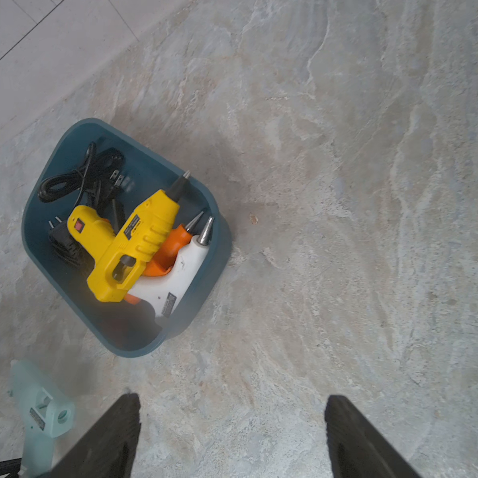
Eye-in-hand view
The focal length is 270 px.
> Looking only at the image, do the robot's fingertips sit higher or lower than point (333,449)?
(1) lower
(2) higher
2
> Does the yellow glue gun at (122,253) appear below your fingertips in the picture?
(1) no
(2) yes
1
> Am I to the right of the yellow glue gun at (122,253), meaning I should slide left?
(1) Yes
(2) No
1
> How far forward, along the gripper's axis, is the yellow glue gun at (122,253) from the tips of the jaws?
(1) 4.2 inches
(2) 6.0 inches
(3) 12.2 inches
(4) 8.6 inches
2
